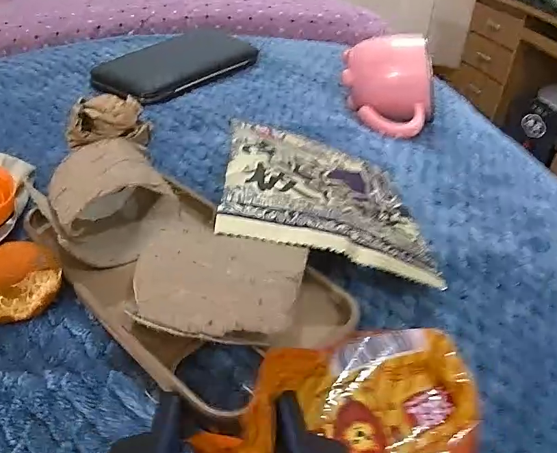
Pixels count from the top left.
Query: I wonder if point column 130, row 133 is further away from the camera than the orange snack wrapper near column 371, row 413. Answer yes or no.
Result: yes
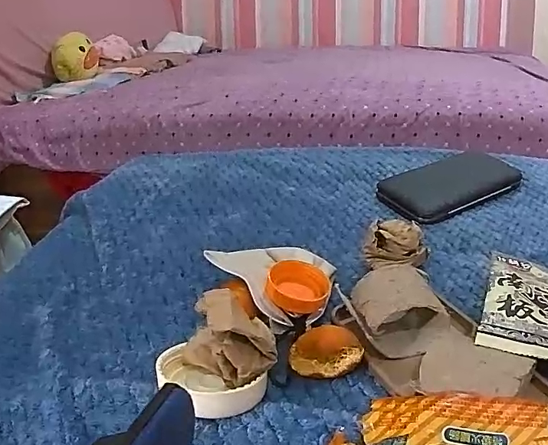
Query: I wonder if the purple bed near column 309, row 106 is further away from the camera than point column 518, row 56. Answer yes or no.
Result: no
